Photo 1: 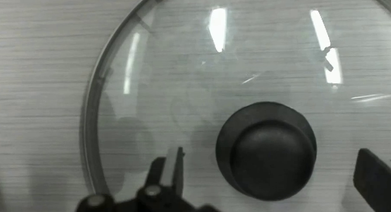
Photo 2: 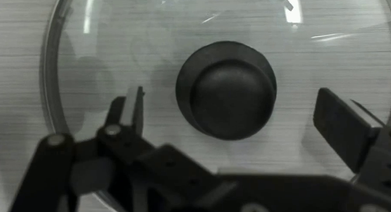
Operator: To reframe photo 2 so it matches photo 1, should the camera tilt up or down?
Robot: Up
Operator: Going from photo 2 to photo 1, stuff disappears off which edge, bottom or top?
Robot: Bottom
